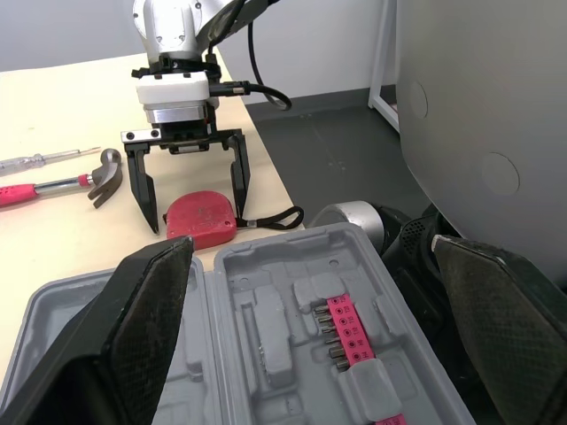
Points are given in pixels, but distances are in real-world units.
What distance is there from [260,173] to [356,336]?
18.9cm

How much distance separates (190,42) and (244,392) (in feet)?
0.806

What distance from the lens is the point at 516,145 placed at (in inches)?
5.65

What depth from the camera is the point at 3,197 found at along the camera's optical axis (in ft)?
1.041

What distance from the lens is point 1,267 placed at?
0.902 ft

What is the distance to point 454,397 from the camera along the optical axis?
7.45 inches

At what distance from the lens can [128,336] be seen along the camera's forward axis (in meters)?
0.061

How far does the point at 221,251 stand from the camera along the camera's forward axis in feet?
0.853

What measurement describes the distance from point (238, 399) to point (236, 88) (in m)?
0.212

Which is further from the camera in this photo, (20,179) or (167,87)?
(20,179)

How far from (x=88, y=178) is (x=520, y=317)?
36.6 centimetres

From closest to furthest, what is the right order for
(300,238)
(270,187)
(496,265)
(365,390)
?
(496,265) < (365,390) < (300,238) < (270,187)

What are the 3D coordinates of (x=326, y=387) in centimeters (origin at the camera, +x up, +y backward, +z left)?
(-10.1, -20.2, -2.4)

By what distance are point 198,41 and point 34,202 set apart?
221 millimetres

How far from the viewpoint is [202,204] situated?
304 mm

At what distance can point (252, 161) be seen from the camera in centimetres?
36.2

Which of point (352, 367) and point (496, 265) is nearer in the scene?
point (496, 265)

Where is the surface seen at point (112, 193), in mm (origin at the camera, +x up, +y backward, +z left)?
(19, -334, 167)

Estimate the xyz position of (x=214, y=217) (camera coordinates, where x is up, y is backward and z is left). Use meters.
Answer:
(-0.003, -0.293, 0.059)

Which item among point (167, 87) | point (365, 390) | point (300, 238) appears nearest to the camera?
point (365, 390)

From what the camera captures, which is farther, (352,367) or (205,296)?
(205,296)

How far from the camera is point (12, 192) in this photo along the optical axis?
320 mm

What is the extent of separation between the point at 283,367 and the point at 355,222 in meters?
0.188
